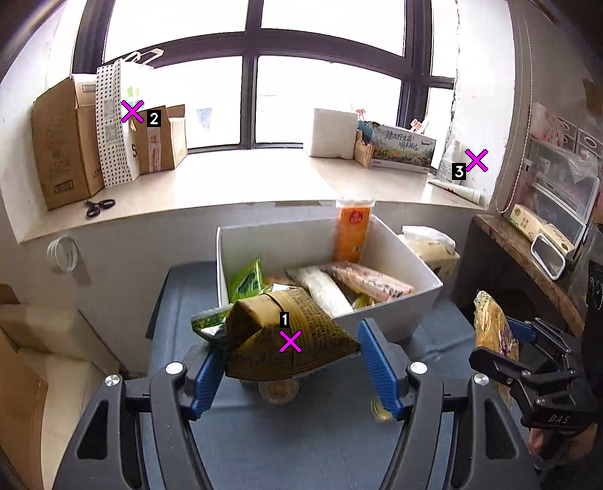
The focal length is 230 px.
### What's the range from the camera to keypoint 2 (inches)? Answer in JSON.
{"answer_in": 18.7}

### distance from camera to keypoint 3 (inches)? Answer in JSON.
{"answer_in": 22.5}

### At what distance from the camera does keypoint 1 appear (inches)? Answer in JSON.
{"answer_in": 3.5}

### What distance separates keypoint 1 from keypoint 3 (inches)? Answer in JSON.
{"answer_in": 34.6}

